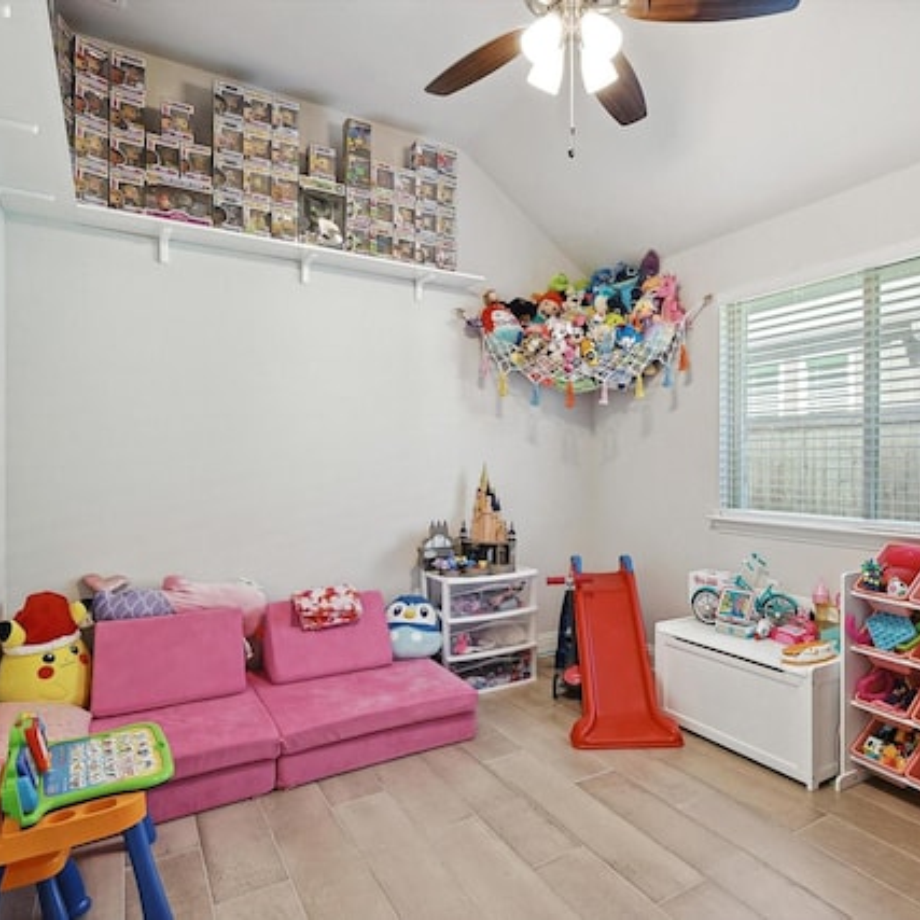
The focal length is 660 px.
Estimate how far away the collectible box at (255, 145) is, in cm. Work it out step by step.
Edge pixels: (256, 125), (256, 162)
True span ≈ 17.6 cm
Apparent span = 162 - 125 = 37 px
Depth = focal length * true span / apparent span = 660 * 17.6 / 37 = 313.9 cm
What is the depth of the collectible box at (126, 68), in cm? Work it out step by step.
Edge pixels: (124, 51), (124, 88)
True span ≈ 16.3 cm
Apparent span = 88 - 51 = 37 px
Depth = focal length * true span / apparent span = 660 * 16.3 / 37 = 290.8 cm
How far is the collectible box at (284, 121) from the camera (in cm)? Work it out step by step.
Edge pixels: (285, 100), (286, 141)
True span ≈ 20.6 cm
Apparent span = sqrt((286 - 285)^2 + (141 - 100)^2) = 41 px
Depth = focal length * true span / apparent span = 660 * 20.6 / 41 = 331.6 cm
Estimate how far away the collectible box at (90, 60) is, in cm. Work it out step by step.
Edge pixels: (75, 34), (108, 81)
True span ≈ 24.1 cm
Apparent span = sqrt((108 - 75)^2 + (81 - 34)^2) = 57 px
Depth = focal length * true span / apparent span = 660 * 24.1 / 57 = 279.1 cm
